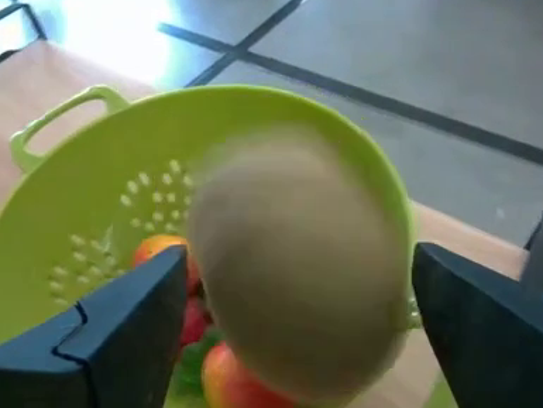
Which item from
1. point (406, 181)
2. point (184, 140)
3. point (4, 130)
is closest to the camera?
point (184, 140)

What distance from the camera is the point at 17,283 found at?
6.56 inches

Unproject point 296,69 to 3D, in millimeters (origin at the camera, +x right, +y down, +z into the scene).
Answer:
(109, -579, 1967)

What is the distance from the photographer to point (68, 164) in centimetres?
19.0

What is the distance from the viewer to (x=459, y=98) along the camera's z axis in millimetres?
1754

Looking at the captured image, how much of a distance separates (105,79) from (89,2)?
8.653 ft

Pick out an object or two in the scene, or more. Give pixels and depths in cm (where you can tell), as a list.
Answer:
- brown-green kiwi-like ball (299, 271)
- green colander (102, 209): 20.5 cm

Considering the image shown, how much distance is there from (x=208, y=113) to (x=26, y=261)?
0.096m

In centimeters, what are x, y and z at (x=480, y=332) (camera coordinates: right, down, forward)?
(3.7, 2.3, 8.2)

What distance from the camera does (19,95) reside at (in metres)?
0.335

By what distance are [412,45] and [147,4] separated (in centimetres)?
144.8

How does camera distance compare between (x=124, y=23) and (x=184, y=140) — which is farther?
(x=124, y=23)

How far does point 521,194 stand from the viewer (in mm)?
1451

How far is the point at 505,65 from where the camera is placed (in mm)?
1845

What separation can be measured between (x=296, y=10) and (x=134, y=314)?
241.1 cm

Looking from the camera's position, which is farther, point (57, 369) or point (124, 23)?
point (124, 23)

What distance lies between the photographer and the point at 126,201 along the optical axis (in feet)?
0.698

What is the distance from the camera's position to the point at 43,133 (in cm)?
30.5
